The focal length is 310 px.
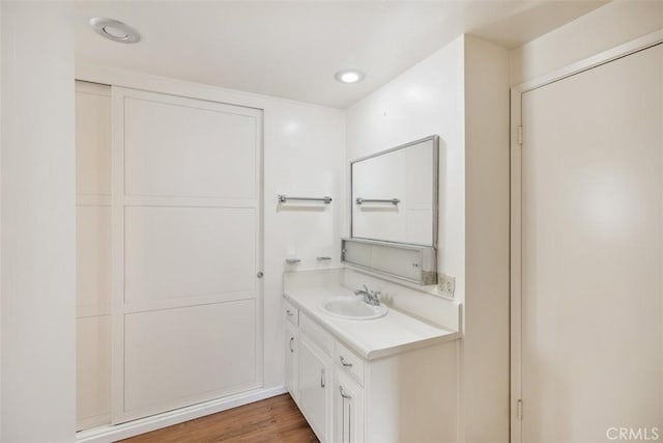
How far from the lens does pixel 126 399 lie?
201 centimetres

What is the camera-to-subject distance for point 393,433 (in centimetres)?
146

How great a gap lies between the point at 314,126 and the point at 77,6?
1562mm

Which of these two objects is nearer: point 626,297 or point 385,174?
point 626,297

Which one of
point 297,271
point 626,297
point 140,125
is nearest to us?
point 626,297

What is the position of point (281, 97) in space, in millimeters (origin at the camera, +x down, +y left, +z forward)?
(-962, 389, 2416)

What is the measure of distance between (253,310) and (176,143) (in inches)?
52.1

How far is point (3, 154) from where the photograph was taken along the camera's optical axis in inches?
9.3

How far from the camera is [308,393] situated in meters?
2.02

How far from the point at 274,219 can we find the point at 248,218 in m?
0.20

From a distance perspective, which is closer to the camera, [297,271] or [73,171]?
[73,171]

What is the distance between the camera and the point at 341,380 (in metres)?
1.64

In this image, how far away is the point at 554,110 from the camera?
1.52 metres

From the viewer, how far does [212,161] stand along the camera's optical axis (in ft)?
7.40

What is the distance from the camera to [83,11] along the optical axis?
4.57ft

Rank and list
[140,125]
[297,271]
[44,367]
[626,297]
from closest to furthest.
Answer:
[44,367] → [626,297] → [140,125] → [297,271]

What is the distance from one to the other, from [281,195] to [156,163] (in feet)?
2.86

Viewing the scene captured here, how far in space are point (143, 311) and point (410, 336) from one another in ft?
5.64

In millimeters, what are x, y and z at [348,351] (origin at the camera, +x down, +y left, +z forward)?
(656, -87, 1581)

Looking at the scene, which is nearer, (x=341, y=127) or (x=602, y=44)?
(x=602, y=44)

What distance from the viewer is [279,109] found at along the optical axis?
2.45m

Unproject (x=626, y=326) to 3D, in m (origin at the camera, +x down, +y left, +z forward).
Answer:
(0.44, -1.23, 1.31)

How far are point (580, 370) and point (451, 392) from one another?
593 mm
